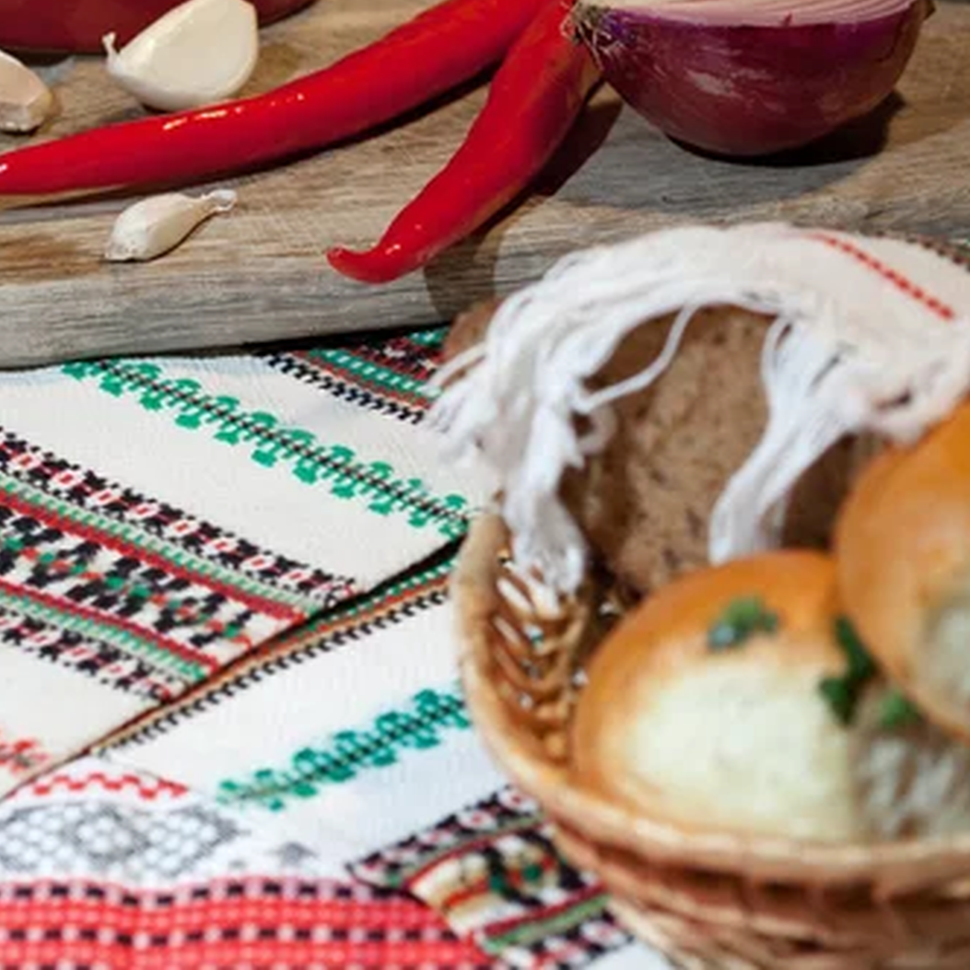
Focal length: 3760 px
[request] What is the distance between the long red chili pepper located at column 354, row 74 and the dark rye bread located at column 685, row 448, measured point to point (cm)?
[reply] 18.6 cm
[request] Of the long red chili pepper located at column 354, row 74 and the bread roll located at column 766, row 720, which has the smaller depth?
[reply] the bread roll
